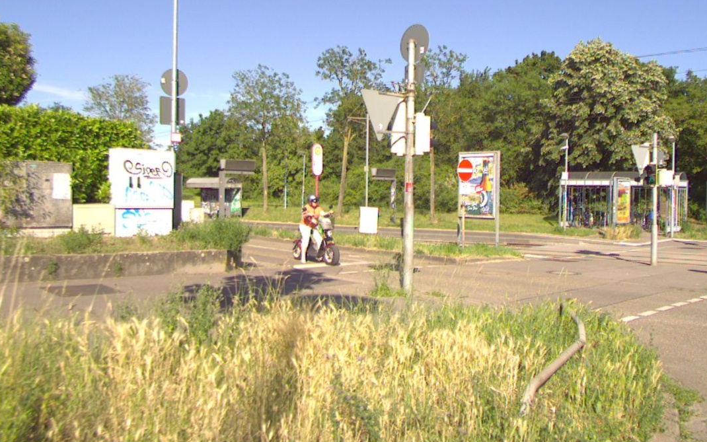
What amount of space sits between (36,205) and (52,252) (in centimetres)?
172

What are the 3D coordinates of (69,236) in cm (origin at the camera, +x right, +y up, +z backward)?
(-430, -23, -992)

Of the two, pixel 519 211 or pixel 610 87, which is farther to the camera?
pixel 519 211

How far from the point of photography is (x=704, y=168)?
46000 mm

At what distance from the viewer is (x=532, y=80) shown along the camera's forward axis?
4586cm

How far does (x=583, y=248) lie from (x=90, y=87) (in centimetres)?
5058

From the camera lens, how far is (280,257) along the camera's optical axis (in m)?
16.0

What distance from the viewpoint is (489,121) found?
152ft

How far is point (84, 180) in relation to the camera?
461 inches

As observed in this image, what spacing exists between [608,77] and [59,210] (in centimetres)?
3383

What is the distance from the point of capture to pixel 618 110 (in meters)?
36.1

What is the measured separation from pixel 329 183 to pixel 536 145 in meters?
27.8

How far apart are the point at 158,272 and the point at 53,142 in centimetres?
306

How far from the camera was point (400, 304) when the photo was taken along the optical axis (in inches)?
365

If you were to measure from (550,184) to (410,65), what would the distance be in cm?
3109

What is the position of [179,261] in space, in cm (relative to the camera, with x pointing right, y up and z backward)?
(-291, -65, -1095)

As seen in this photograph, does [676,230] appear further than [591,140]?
No

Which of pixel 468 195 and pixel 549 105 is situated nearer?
pixel 468 195

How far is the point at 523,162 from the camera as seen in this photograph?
1815 inches

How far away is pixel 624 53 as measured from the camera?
39.1 meters

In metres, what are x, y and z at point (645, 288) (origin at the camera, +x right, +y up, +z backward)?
(5.36, -1.19, -12.11)

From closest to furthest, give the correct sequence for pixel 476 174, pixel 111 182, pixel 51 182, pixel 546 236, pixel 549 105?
pixel 51 182 → pixel 111 182 → pixel 476 174 → pixel 546 236 → pixel 549 105

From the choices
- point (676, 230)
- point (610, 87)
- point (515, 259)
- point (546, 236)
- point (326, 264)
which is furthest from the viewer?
point (610, 87)
